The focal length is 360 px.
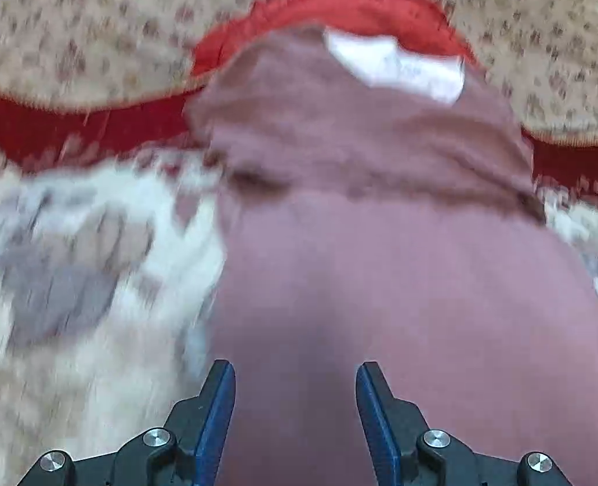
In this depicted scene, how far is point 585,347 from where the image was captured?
0.756ft

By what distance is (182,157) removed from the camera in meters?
0.325

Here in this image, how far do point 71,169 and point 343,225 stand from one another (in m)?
0.273

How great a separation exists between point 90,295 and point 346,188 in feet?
0.673

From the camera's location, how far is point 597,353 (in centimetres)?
22.8

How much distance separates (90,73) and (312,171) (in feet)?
1.321

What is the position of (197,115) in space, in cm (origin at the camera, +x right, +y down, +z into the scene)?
(-9.7, -12.6, 32.5)

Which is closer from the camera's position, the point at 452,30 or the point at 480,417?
the point at 480,417

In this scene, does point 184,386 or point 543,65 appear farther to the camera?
point 543,65

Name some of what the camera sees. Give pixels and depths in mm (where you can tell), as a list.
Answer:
- floral beige cover (95, 7)
- mauve garment (415, 303): 226 mm
- red ruffled cloth (345, 13): 366 mm
- white label panel (397, 62): 354 mm

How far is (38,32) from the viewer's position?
39.1 cm

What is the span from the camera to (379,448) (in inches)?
3.08

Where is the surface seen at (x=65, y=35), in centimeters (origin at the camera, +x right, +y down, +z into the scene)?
(-35.4, -33.8, 40.0)

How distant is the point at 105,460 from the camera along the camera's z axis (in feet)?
0.213

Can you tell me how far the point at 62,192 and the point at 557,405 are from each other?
0.444 metres

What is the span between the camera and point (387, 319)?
0.212 m

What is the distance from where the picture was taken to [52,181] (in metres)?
0.287

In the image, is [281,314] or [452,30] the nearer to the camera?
[281,314]
